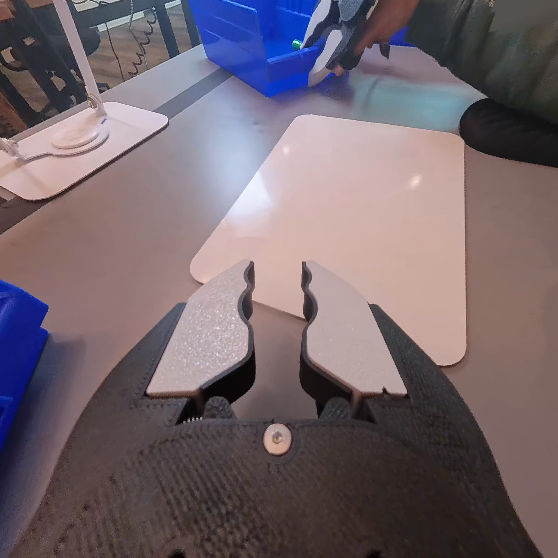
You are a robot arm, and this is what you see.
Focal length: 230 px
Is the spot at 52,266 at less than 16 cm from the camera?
Nope.
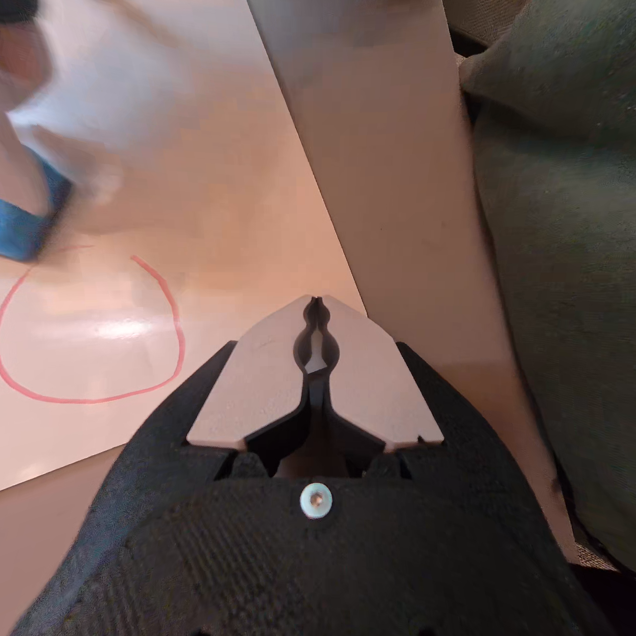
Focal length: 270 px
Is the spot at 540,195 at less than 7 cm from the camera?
Nope.
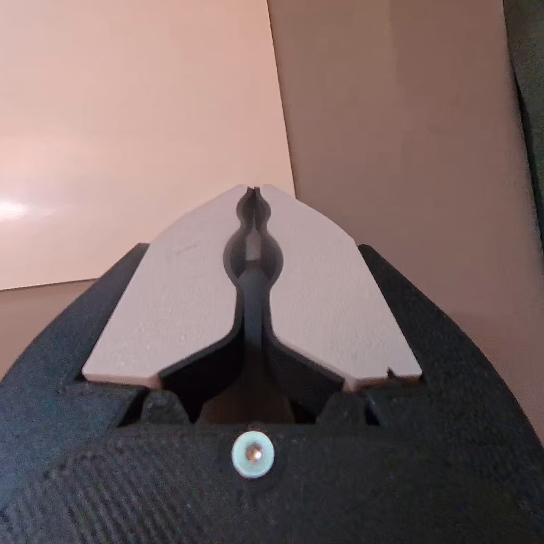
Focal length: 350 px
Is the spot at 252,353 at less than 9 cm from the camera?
Nope.
